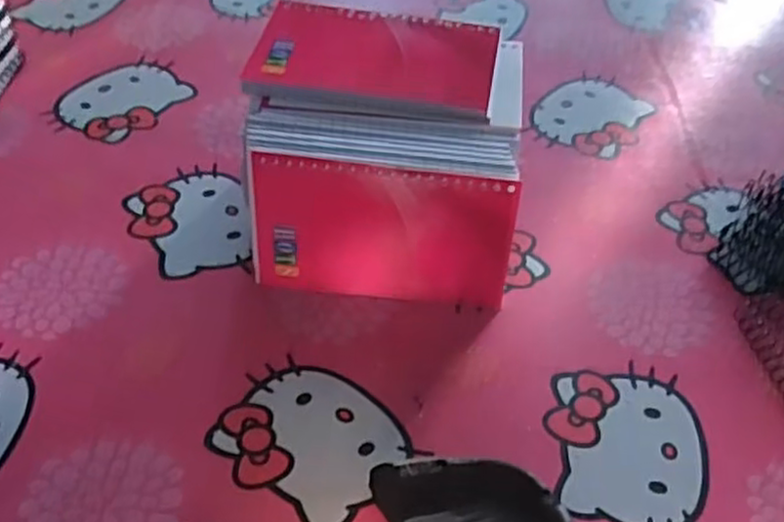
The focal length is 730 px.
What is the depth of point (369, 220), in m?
0.37
